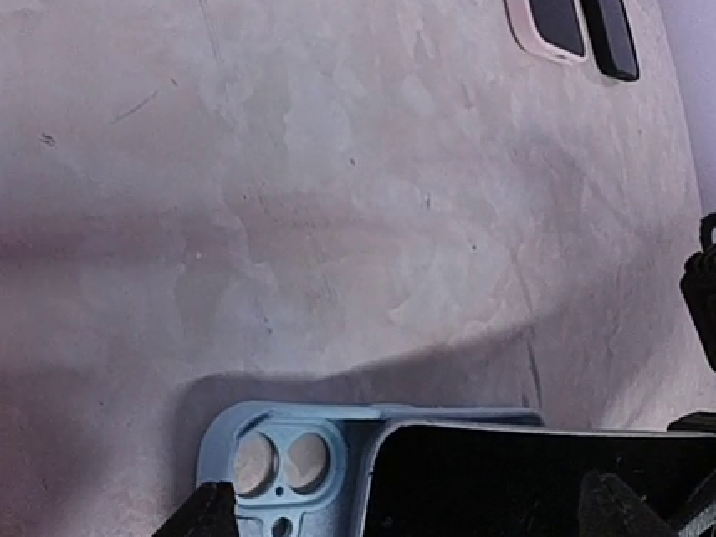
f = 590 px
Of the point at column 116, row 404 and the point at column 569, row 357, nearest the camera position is the point at column 116, row 404.
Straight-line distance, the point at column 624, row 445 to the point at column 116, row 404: 0.149 m.
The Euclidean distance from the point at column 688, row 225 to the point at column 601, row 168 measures 0.263 m.
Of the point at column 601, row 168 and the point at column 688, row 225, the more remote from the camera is the point at column 688, row 225.
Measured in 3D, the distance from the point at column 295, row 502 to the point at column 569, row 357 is 0.177 m.
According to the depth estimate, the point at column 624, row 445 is 0.171 m from the camera.
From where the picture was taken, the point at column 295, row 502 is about 0.141 m away.
